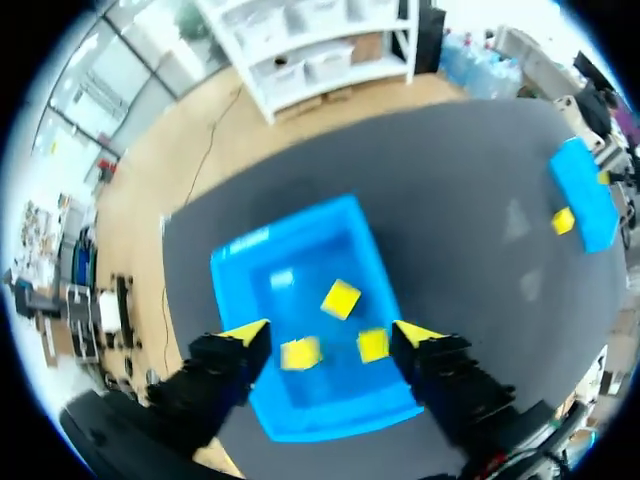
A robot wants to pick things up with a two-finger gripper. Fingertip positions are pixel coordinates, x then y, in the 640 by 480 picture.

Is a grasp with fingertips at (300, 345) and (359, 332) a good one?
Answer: No

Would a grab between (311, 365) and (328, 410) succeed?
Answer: No

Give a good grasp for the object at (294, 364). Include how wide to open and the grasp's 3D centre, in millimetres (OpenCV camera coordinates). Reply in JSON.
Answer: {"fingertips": [[280, 347], [333, 353]], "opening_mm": 65, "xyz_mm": [-28, 124, 224]}

